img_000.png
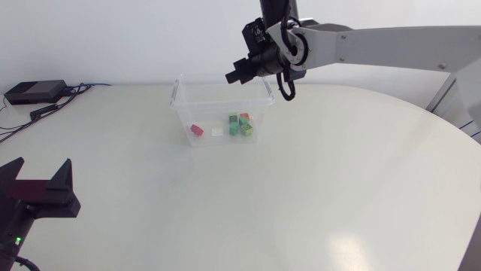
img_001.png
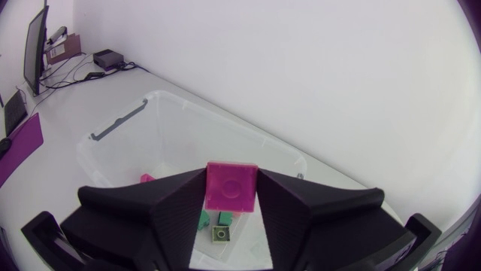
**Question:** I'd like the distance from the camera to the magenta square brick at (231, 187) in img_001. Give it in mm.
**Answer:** 106

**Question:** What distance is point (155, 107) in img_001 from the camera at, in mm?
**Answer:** 289

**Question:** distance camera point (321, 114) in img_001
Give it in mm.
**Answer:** 440

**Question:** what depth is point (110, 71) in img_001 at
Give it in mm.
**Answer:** 662

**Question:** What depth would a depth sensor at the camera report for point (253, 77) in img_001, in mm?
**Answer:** 494

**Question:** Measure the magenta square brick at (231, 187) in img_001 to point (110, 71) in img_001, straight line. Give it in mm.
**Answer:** 887

